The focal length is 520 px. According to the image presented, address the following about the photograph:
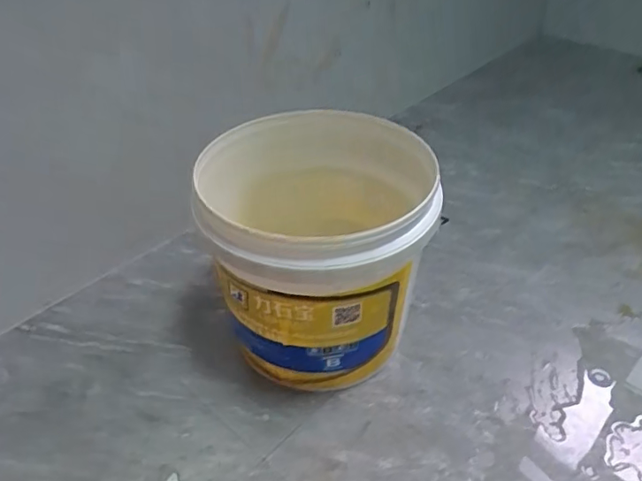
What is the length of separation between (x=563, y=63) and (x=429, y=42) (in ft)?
1.361

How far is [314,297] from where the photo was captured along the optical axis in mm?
503

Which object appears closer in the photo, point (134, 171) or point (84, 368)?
point (84, 368)

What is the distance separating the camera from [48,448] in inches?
22.09

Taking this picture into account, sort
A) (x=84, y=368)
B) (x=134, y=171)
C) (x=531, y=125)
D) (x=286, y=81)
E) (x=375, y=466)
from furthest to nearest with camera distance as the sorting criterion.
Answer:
1. (x=531, y=125)
2. (x=286, y=81)
3. (x=134, y=171)
4. (x=84, y=368)
5. (x=375, y=466)

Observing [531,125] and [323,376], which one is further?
[531,125]

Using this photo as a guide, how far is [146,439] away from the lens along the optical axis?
0.573m

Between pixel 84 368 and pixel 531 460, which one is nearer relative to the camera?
pixel 531 460

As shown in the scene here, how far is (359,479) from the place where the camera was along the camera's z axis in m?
0.536

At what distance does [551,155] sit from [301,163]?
591 mm

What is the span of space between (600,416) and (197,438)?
0.451m

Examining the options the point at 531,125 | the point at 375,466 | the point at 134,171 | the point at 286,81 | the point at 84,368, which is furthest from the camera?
the point at 531,125

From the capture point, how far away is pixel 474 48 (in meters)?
1.329

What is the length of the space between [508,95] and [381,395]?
886 millimetres

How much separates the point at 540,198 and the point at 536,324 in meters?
0.310

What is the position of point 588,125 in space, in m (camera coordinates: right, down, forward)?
(0.565, -0.244, 1.094)

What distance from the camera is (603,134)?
3.466 feet

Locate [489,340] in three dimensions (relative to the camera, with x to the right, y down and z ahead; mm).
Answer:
(217, 129, 667)

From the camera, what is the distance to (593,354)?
651 millimetres

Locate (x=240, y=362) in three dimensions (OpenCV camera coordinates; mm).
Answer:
(-98, 150, 637)

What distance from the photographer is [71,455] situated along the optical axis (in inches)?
21.94

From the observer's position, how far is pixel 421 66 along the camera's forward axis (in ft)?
4.058

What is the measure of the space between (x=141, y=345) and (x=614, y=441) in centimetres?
56.7
